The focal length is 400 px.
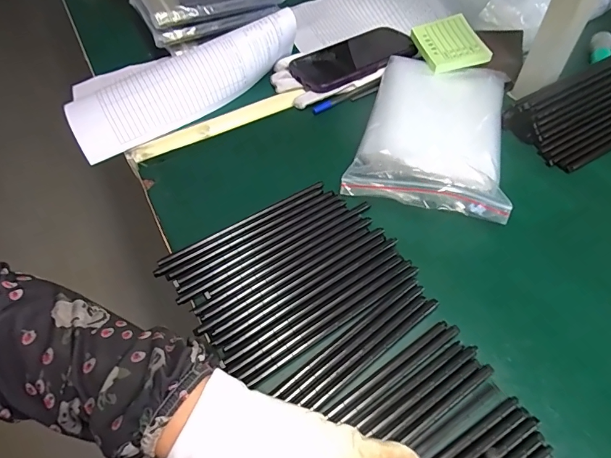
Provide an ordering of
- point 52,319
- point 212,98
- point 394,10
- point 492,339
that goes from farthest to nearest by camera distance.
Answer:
point 394,10 → point 212,98 → point 492,339 → point 52,319

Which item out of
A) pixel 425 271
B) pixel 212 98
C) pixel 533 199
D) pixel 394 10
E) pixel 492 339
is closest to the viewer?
pixel 492 339

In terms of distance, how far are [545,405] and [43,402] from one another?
1.062 feet

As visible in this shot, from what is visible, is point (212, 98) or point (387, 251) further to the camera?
point (212, 98)

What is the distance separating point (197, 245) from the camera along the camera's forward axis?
36.3cm

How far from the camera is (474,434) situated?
10.38 inches

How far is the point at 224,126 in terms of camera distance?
48.1cm

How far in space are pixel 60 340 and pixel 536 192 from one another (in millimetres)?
418

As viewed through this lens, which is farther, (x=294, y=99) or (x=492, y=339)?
(x=294, y=99)

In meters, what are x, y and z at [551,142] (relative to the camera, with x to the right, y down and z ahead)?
(0.263, -0.092, 0.426)

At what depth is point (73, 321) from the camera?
24.7 cm

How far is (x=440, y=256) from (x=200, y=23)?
45.8 cm

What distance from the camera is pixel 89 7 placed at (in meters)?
0.800

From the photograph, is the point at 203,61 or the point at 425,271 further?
the point at 203,61

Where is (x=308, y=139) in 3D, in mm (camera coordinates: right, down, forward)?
(3, -109, 486)

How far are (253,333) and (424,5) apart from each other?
20.61 inches

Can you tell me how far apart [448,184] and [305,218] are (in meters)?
0.133

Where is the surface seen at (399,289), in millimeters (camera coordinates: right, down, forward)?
(78, 50, 331)

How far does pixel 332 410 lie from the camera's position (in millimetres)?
275

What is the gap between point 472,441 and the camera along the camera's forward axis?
0.261 meters

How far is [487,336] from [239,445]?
19.8 centimetres

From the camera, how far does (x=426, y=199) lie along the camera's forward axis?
1.272 ft

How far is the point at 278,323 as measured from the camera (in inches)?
12.40
